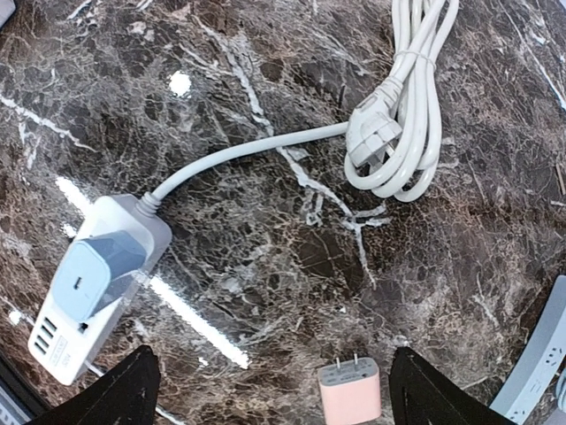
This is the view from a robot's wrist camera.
the spot at pixel (x=262, y=227) z distance from camera ... 19 cm.
real distance the spot at pixel (x=397, y=23) to the spot at pixel (x=262, y=227) ... 17 cm.
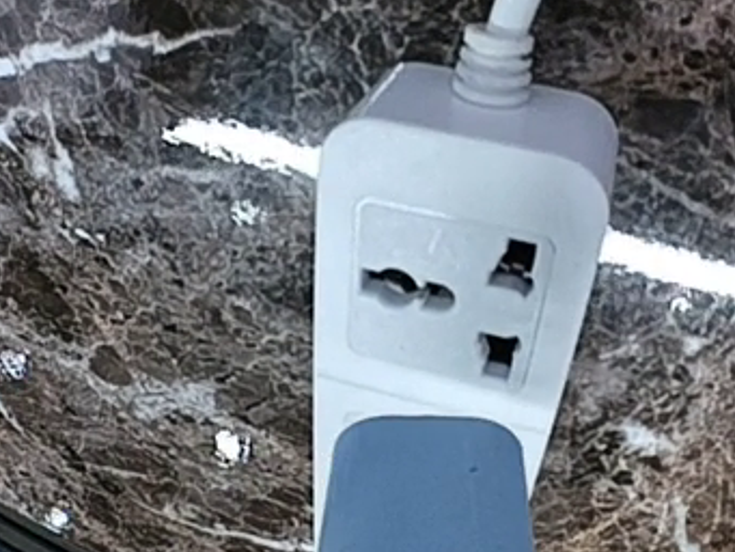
the spot at pixel (x=276, y=160) z distance from camera ... 16 cm.
real distance the spot at pixel (x=462, y=121) to the spot at pixel (x=414, y=139) ... 1 cm.
